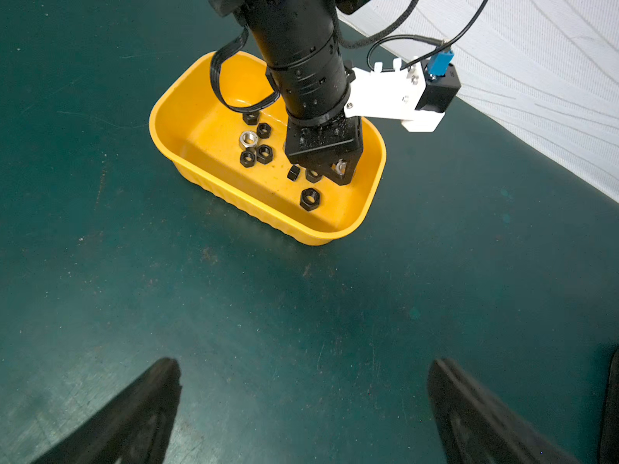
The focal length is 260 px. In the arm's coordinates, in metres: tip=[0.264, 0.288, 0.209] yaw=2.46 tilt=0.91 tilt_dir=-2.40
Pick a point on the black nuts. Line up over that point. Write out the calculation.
Black nuts: at (264, 154)
Where the gripper would land: (266, 361)
Error right in the image ≈ -0.018 m
Error up in the image ≈ 0.240 m
Image right, in the arm's axes = (cos(yaw), sin(yaw)) = (cos(2.46), sin(2.46)) = (-0.777, 0.630)
Image up, in the arm's axes = (-sin(yaw), cos(yaw)) = (-0.630, -0.777)
Move = error right · image right + error up · image up = -0.018 · (-0.777, 0.630) + 0.240 · (-0.630, -0.777) = (-0.137, -0.198) m
Target = tip + move = (0.264, 0.288) + (-0.137, -0.198) = (0.127, 0.090) m
Length of the move = √((-0.137)² + (-0.198)²) = 0.241 m
Lined up to begin with (within 0.02 m)? 0.241 ≥ 0.02, so no
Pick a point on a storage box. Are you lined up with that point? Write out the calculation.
Storage box: at (246, 203)
Where the gripper would land: (266, 361)
Error right in the image ≈ -0.034 m
Error up in the image ≈ 0.145 m
Image right, in the arm's axes = (cos(yaw), sin(yaw)) = (cos(2.46), sin(2.46)) = (-0.777, 0.630)
Image up, in the arm's axes = (-sin(yaw), cos(yaw)) = (-0.630, -0.777)
Move = error right · image right + error up · image up = -0.034 · (-0.777, 0.630) + 0.145 · (-0.630, -0.777) = (-0.065, -0.134) m
Target = tip + move = (0.264, 0.288) + (-0.065, -0.134) = (0.199, 0.154) m
Length of the move = √((-0.065)² + (-0.134)²) = 0.149 m
Lined up (within 0.02 m)? 0.149 ≥ 0.02, so no
